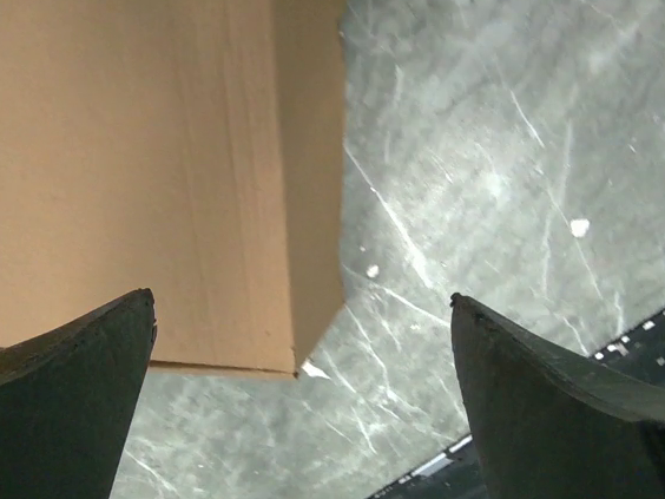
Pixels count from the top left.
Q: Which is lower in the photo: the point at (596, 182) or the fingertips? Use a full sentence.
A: The fingertips are lower in the photo.
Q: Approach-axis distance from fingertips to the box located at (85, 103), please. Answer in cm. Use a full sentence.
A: The approach depth from the fingertips to the box located at (85, 103) is about 7 cm.
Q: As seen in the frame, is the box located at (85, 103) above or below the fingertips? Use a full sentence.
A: In the frame, the box located at (85, 103) is above the fingertips.
